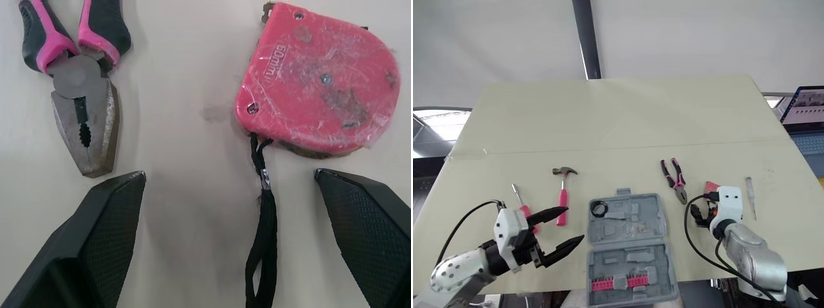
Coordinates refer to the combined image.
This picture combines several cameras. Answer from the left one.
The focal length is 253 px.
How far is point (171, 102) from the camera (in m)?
0.113
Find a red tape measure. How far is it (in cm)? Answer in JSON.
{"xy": [321, 106], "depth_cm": 9.7}
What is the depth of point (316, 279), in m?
0.093
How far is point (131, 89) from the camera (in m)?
0.117
